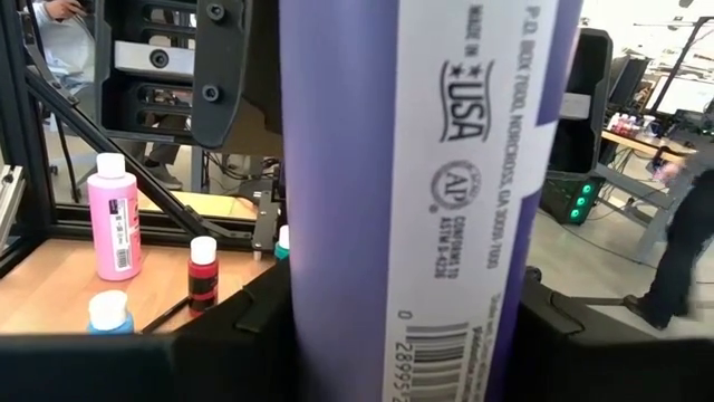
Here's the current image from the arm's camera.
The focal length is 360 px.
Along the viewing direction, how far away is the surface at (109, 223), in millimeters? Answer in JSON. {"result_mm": 430}
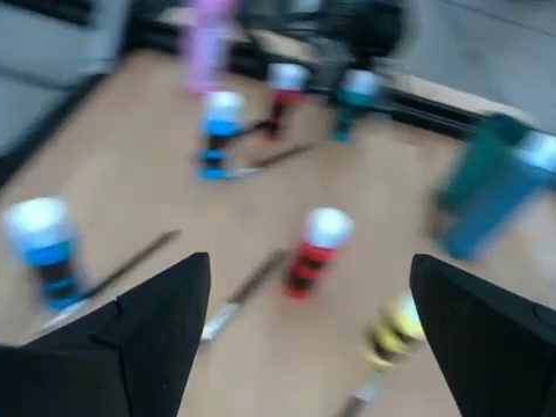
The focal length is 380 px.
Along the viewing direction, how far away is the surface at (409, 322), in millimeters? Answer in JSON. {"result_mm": 284}
